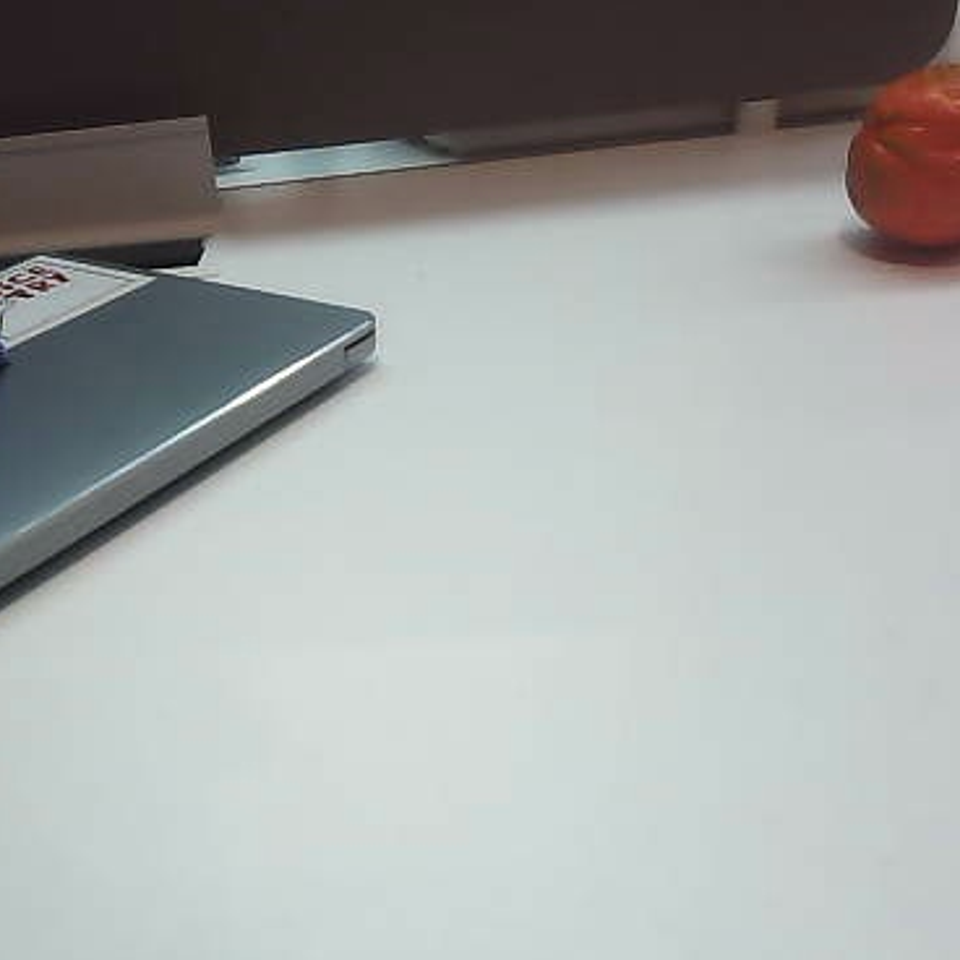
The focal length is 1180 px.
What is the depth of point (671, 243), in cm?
58.0
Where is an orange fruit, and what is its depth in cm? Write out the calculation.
Pixel: (948, 144)
Edges: (945, 66), (945, 246)
Span in pixels = 246 − 66 = 180 px
True span ≈ 7.4 cm
Distance from the camera = focal length × true span ÷ span in pixels = 1180 × 7.4 ÷ 180 = 48.5 cm
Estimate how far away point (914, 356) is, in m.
0.45
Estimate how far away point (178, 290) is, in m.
0.55
